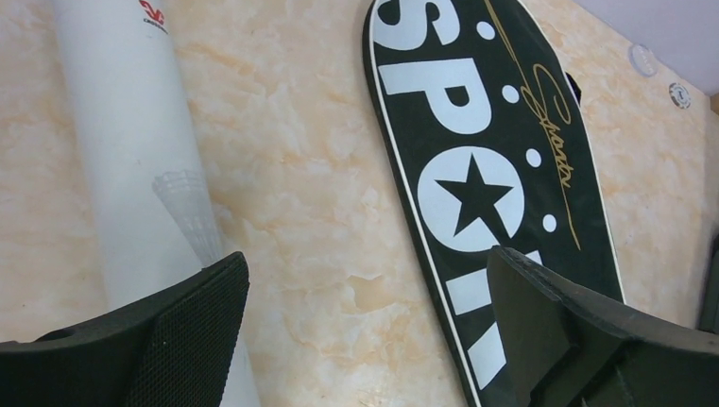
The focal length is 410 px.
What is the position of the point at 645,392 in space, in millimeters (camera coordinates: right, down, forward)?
(46, 30, 63)

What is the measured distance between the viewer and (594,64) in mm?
511

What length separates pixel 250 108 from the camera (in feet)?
1.080

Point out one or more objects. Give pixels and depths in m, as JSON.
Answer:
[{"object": "tube", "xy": [128, 139], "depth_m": 0.232}, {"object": "bag", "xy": [477, 167], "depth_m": 0.365}]

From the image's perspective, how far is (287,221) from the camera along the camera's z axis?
1.034 feet

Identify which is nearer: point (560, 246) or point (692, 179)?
point (560, 246)

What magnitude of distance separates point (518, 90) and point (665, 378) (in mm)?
398

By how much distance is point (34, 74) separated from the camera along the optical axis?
280 millimetres

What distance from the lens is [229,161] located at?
0.312m

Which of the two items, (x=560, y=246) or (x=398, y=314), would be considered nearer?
(x=398, y=314)

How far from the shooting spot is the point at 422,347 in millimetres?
327

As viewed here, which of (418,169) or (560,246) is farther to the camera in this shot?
(560,246)

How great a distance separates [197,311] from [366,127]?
282 millimetres

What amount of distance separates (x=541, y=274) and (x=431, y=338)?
9.36 inches

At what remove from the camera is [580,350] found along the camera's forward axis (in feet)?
0.269

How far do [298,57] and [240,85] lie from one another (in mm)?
59

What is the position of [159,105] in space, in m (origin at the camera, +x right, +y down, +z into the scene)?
(-0.120, -0.059, 0.247)

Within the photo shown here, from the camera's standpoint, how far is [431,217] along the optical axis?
1.102ft
